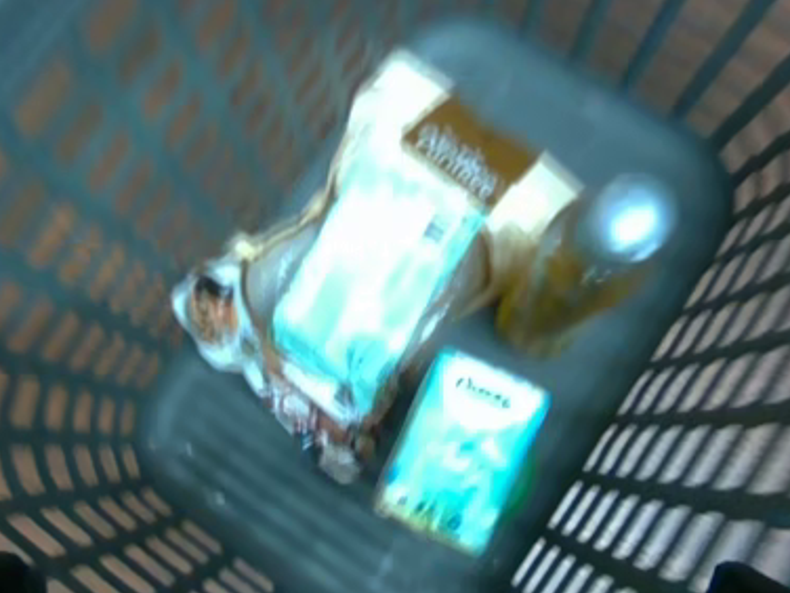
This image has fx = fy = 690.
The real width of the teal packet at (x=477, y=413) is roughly 5.2 centimeters.
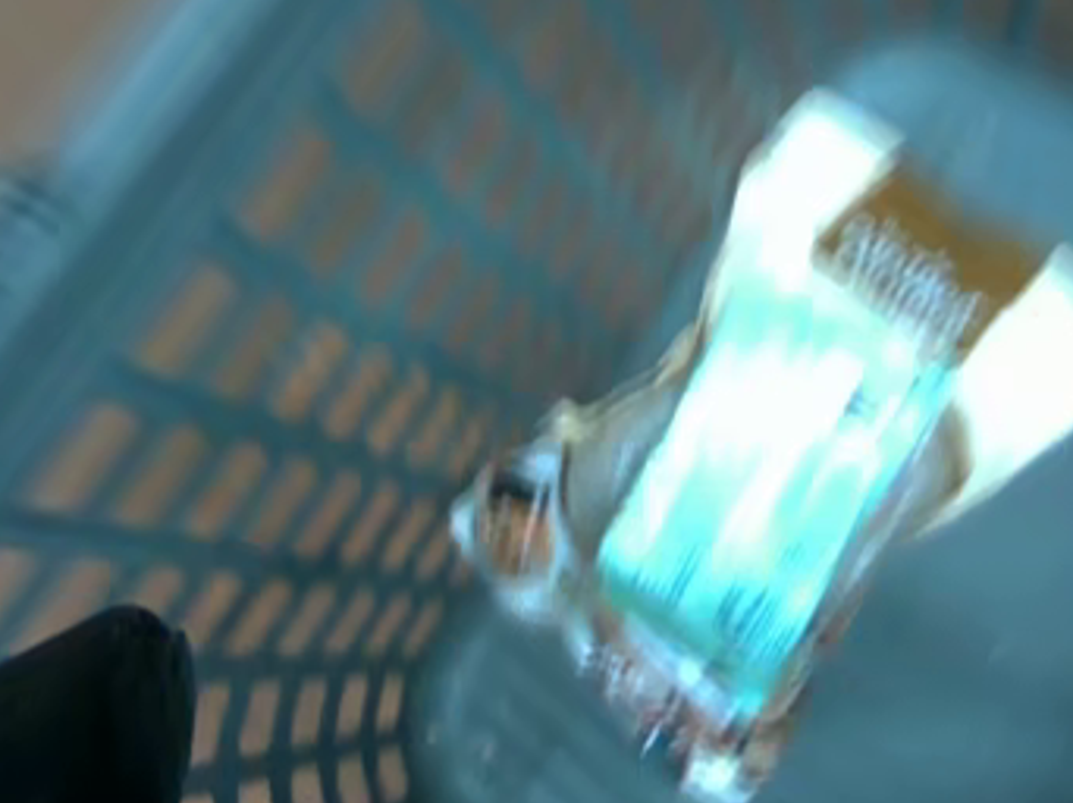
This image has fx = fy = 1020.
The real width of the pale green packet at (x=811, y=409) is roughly 7.0 centimeters.
